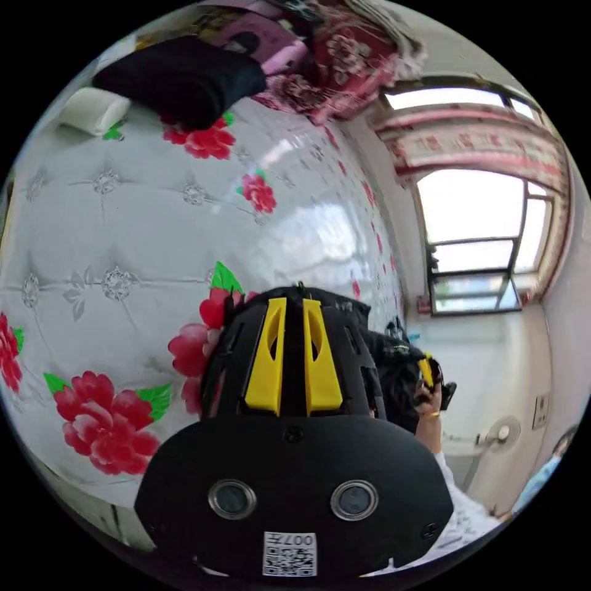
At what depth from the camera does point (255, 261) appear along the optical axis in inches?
9.72

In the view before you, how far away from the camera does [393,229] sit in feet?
5.048

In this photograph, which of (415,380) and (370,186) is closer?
(415,380)

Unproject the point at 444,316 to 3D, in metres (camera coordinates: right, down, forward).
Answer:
(2.043, 0.220, 1.872)

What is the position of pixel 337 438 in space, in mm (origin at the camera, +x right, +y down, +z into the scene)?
(13, 44, 44)

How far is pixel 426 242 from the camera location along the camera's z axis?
1652mm

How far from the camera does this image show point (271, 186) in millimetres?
282

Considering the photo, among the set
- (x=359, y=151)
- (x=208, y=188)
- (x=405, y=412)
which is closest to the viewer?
(x=208, y=188)

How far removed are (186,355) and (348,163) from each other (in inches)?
42.83

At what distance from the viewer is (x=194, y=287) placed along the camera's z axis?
0.575 ft

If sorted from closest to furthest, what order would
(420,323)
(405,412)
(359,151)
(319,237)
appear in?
(319,237) → (405,412) → (359,151) → (420,323)

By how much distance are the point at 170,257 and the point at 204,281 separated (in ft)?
0.160

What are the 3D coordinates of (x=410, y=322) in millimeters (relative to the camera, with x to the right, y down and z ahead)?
(1695, 327, 2229)

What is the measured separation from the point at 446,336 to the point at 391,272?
1.408 m

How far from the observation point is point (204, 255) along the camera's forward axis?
185 mm

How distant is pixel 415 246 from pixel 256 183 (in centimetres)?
196.4

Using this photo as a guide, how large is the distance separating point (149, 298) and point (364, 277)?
0.711m

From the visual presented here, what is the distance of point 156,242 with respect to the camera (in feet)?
0.456

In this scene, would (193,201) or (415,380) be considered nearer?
(193,201)

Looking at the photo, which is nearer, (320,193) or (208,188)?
(208,188)

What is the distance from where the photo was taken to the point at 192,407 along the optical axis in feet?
0.514

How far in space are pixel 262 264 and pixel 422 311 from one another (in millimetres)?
2655

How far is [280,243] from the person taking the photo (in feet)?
0.965
